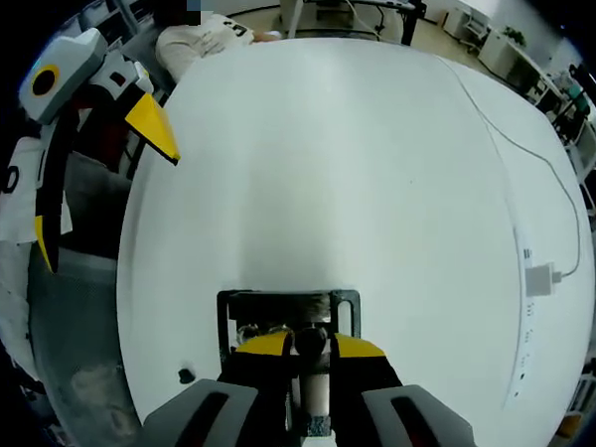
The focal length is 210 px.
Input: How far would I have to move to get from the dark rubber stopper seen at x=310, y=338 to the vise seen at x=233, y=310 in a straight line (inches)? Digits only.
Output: 2.6
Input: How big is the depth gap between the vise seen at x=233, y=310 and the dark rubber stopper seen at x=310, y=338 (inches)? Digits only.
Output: 1.2
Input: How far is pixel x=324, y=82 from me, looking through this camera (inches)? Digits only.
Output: 10.7
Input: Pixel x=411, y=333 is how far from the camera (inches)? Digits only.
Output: 6.5
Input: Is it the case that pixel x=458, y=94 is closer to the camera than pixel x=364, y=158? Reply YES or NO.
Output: NO
